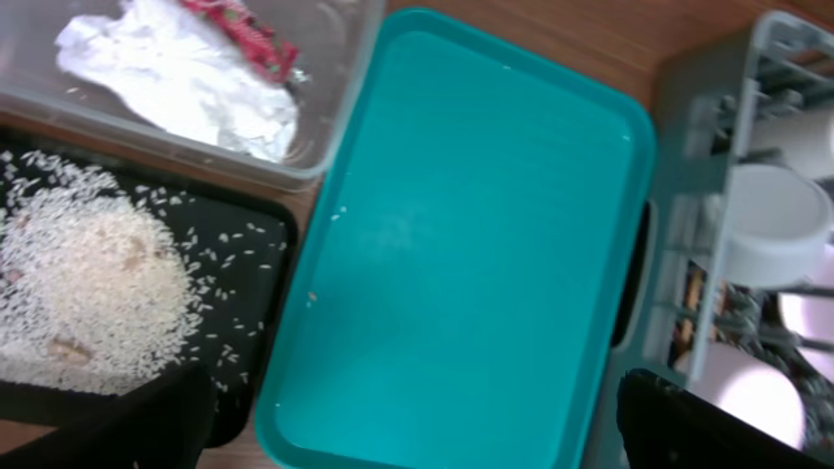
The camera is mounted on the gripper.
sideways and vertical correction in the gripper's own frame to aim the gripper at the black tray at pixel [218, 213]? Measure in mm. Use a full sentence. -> The in-plane displacement from the gripper axis to the black tray at pixel [218, 213] amounts to 164 millimetres left and 63 millimetres down.
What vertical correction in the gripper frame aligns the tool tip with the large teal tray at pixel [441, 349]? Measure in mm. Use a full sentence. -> For the arm to point straight at the large teal tray at pixel [441, 349], its up/down shift in gripper coordinates is 192 millimetres down.
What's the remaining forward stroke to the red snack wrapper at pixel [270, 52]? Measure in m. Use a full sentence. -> The red snack wrapper at pixel [270, 52] lies ahead of the gripper tips, along the gripper axis, by 0.26 metres.
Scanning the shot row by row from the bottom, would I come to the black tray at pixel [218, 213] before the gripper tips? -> No.
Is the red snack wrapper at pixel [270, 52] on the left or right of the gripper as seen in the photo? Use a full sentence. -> To line up with the red snack wrapper at pixel [270, 52], the gripper must shift left.
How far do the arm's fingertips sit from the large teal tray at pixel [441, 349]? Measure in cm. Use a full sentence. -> From the end effector fingertips to the large teal tray at pixel [441, 349] it is 30 centimetres.
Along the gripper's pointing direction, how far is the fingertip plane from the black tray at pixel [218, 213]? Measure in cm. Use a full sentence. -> Along the tool axis, the black tray at pixel [218, 213] sits beyond the tool tip by 25 centimetres.
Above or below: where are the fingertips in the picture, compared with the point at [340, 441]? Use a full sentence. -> In the picture, the fingertips are above the point at [340, 441].
